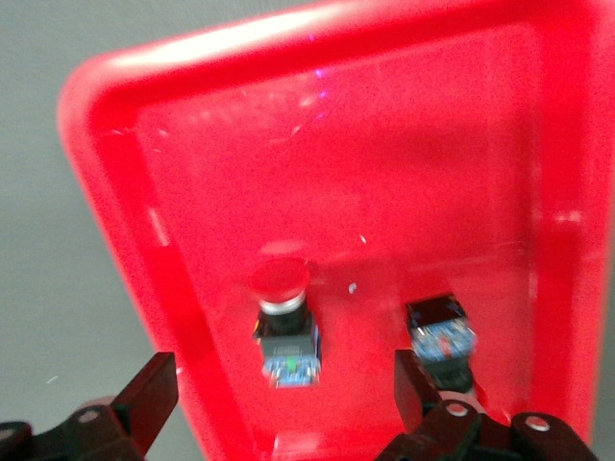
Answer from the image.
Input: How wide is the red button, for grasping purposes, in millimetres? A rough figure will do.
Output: ~40 millimeters
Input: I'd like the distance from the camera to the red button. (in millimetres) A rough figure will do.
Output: ~239 millimeters
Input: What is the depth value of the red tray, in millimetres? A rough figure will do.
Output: ~206 millimeters
